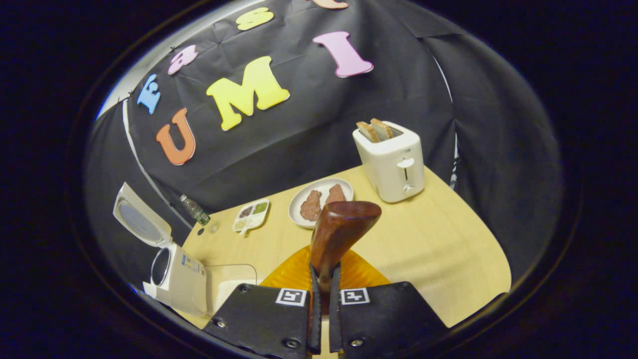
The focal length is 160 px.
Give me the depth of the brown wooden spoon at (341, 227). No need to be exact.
approx. 0.07m
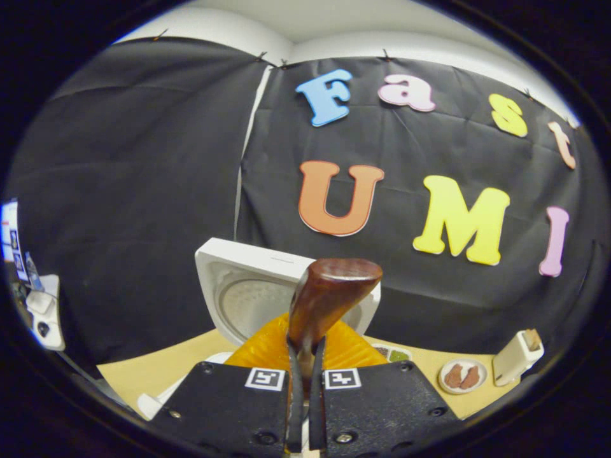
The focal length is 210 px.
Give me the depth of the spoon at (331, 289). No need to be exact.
approx. 0.08m
